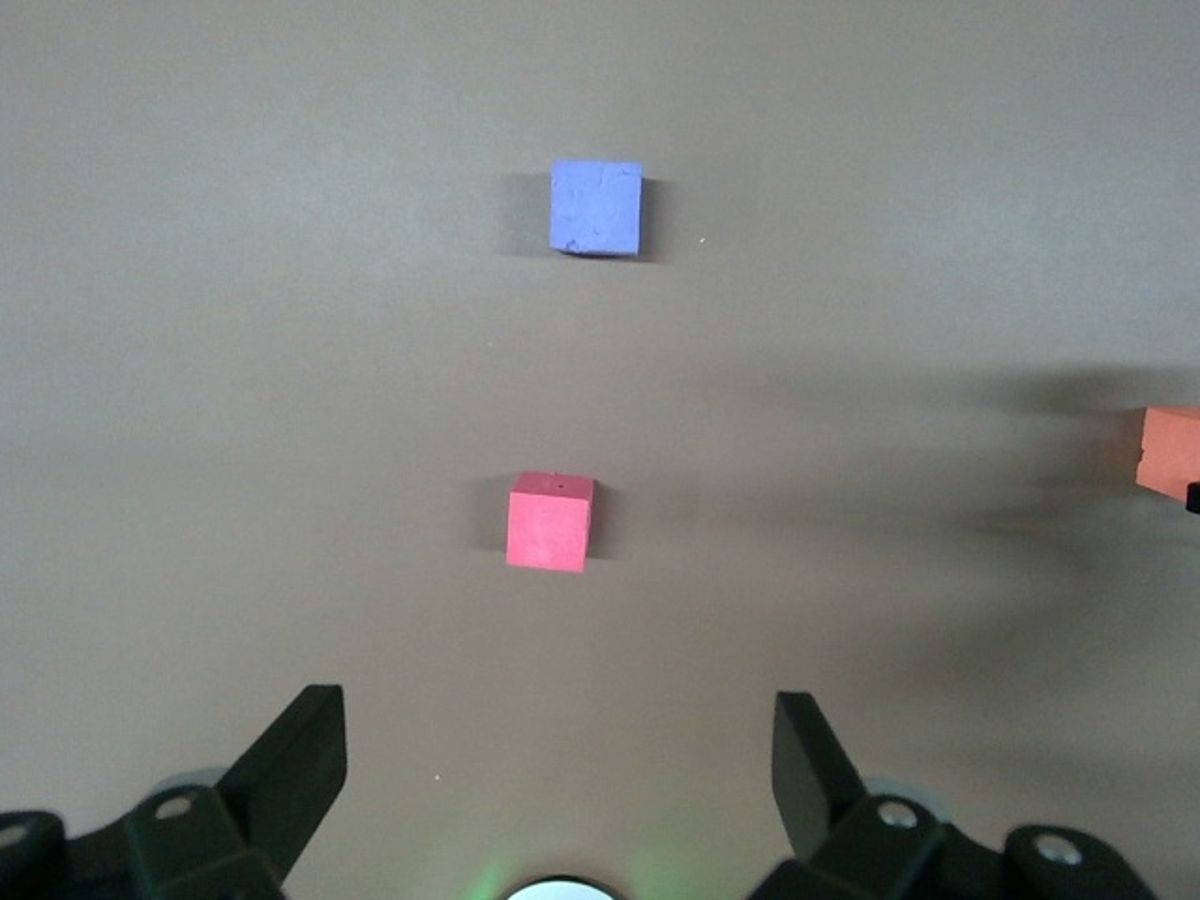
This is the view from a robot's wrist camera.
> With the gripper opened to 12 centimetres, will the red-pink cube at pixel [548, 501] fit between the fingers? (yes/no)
Yes
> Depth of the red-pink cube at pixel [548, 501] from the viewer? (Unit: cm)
54.9 centimetres
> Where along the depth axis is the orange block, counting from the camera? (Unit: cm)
54.9 centimetres
